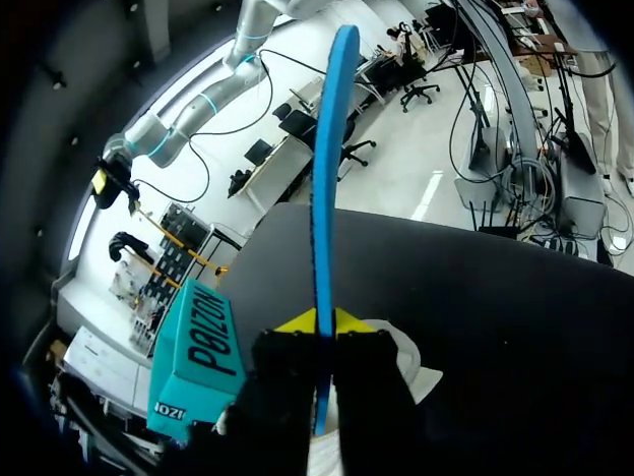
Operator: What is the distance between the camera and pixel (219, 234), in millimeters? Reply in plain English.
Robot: From the lens, pixel (219, 234) is about 2631 millimeters away.
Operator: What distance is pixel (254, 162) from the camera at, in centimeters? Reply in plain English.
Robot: The camera is separated from pixel (254, 162) by 268.1 centimeters.
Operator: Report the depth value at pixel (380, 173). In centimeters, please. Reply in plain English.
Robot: The camera is separated from pixel (380, 173) by 188.7 centimeters.
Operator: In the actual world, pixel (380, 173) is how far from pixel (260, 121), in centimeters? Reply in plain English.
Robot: The 3D distance between pixel (380, 173) and pixel (260, 121) comes to 199.3 centimeters.
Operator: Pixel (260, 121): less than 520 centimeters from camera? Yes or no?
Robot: Yes.
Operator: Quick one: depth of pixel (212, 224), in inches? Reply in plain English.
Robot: Pixel (212, 224) appears at a camera distance of 108.1 inches.
